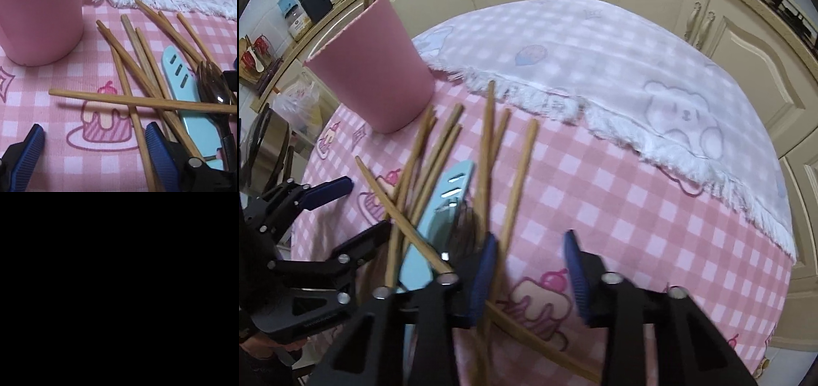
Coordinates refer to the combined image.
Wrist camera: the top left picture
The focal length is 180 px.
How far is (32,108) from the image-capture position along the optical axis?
0.12 meters

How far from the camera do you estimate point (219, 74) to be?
0.441ft

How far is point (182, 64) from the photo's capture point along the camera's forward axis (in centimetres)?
14.9

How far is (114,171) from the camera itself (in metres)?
0.11

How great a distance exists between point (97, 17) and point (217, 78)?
0.407 ft

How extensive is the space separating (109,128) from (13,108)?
0.240 feet

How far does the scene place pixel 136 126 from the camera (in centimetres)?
12.7

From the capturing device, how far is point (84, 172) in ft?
0.36

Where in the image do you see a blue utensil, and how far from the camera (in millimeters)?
[181,86], 139 millimeters

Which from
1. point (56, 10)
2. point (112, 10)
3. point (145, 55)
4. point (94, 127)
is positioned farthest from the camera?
point (112, 10)

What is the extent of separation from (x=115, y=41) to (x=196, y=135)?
0.10 meters

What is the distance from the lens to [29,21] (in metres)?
0.10

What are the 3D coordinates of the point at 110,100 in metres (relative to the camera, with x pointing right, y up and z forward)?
(-0.005, -0.003, 0.119)

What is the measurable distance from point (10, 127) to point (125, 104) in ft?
0.28

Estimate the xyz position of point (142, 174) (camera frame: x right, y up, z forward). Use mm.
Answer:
(18, -53, 115)

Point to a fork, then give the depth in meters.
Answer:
(215, 89), 0.130 meters

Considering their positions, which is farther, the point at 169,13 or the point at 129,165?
the point at 169,13

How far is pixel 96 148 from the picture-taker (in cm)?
11.9

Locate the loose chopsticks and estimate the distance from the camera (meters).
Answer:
(134, 65), 0.142 meters

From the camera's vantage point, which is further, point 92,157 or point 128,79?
point 128,79
